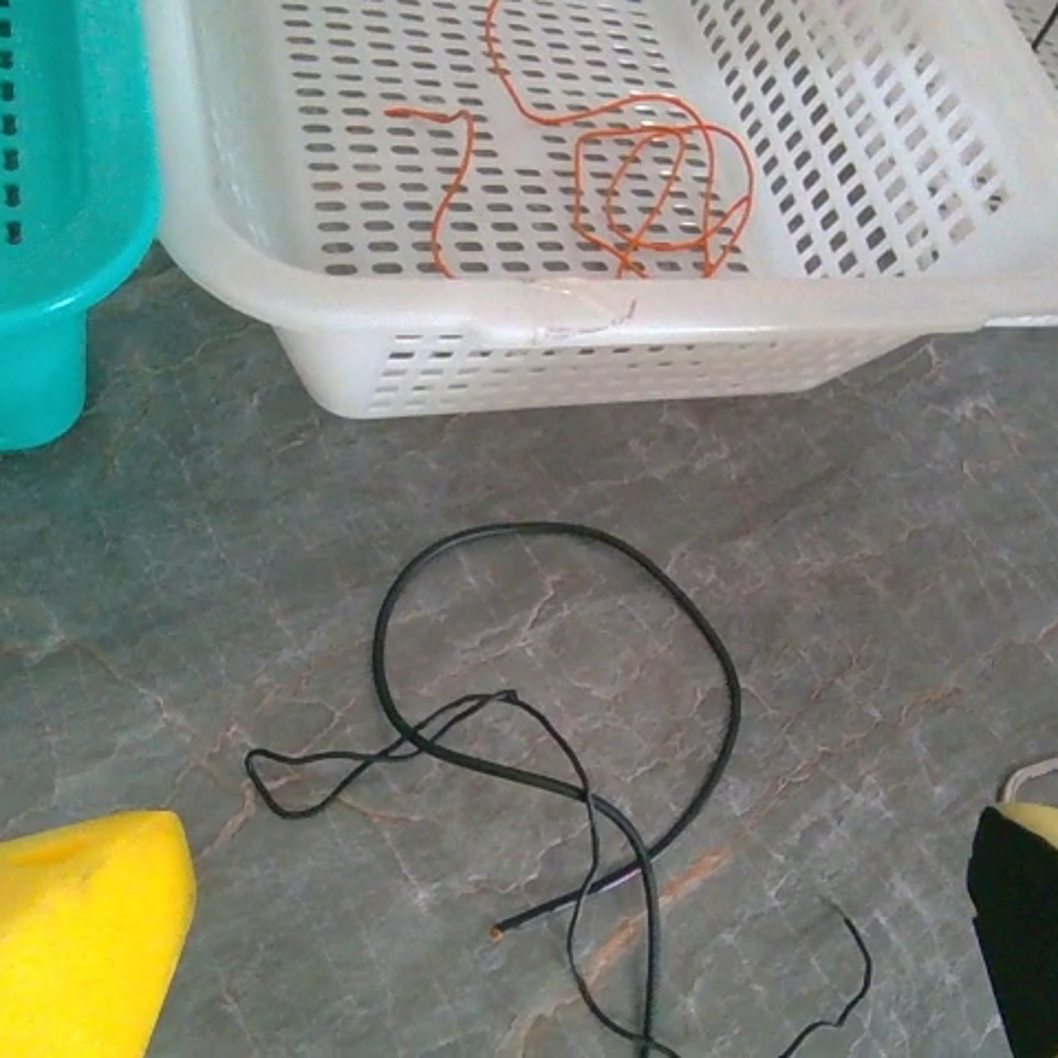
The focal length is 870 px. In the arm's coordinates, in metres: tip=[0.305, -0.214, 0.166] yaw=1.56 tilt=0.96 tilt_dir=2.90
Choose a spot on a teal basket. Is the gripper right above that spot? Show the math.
Teal basket: at (12, 148)
Going straight down, the gripper lands at: (393, 922)
Offset right in the picture ≈ -0.145 m
Offset up in the picture ≈ 0.226 m
Picture right, in the arm's axes = (cos(yaw), sin(yaw)) = (cos(1.56), sin(1.56)) = (0.011, 1.000)
Picture up, in the arm's axes = (-sin(yaw), cos(yaw)) = (-1.000, 0.011)
Move = offset right × picture right + offset up × picture up = -0.145 × (0.011, 1.000) + 0.226 × (-1.000, 0.011) = (-0.228, -0.143) m
Goal = tip + move = (0.305, -0.214) + (-0.228, -0.143) = (0.077, -0.357) m
Length of the move = √((-0.228)² + (-0.143)²) = 0.269 m
Lined up (within 0.02 m)? 0.269 ≥ 0.02, so no
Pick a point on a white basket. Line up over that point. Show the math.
White basket: at (918, 210)
Going straight down, the gripper lands at: (393, 922)
Offset right in the picture ≈ 0.153 m
Offset up in the picture ≈ 0.226 m
Picture right, in the arm's axes = (cos(yaw), sin(yaw)) = (cos(1.56), sin(1.56)) = (0.011, 1.000)
Picture up, in the arm's axes = (-sin(yaw), cos(yaw)) = (-1.000, 0.011)
Move = offset right × picture right + offset up × picture up = 0.153 × (0.011, 1.000) + 0.226 × (-1.000, 0.011) = (-0.224, 0.155) m
Goal = tip + move = (0.305, -0.214) + (-0.224, 0.155) = (0.081, -0.059) m
Length of the move = √((-0.224)² + 0.155²) = 0.272 m
Lined up to begin with (within 0.02 m)? 0.272 ≥ 0.02, so no
